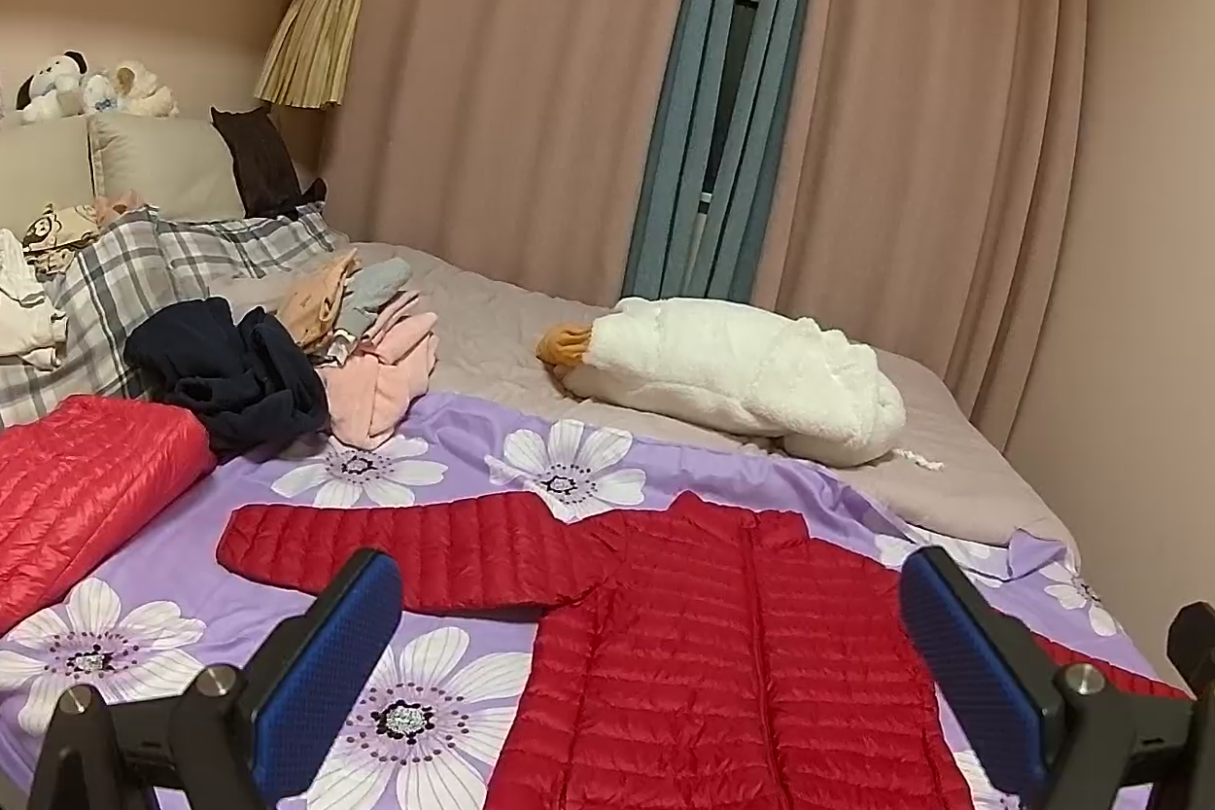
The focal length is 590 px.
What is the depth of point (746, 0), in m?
1.298
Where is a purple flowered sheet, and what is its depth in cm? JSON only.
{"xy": [425, 728], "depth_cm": 37.6}
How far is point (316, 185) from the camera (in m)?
1.398
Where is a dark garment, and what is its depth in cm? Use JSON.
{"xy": [230, 380], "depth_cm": 64.7}
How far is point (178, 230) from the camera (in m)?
0.856
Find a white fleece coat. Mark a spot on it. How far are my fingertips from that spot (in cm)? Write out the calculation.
Where the fingertips would meet: pixel (657, 540), depth ≈ 13.1 cm
White fleece coat: pixel (736, 370), depth ≈ 87.7 cm
Forward = object depth - fingertip depth = 87.7 - 13.1 = 74.6 cm
Right of the fingertips ≈ 11.7 cm
Down from the fingertips ≈ -5.8 cm
Distance = √(forward² + right² + down²) = √(74.6² + 11.7² + (-5.8)²) = 75.7 cm
